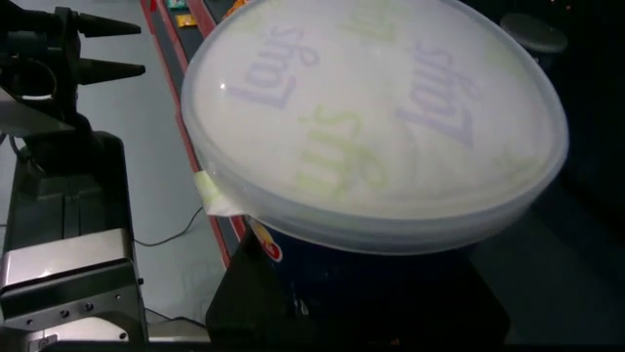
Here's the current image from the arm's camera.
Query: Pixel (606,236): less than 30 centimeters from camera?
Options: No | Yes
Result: No
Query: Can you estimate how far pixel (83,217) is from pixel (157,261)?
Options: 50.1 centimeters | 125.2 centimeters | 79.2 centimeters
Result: 79.2 centimeters
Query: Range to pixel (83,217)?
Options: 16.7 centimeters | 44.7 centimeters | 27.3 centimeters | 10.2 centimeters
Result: 44.7 centimeters
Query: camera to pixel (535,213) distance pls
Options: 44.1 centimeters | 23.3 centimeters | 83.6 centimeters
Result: 44.1 centimeters
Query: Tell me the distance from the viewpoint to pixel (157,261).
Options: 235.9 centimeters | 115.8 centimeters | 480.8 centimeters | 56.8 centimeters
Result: 115.8 centimeters
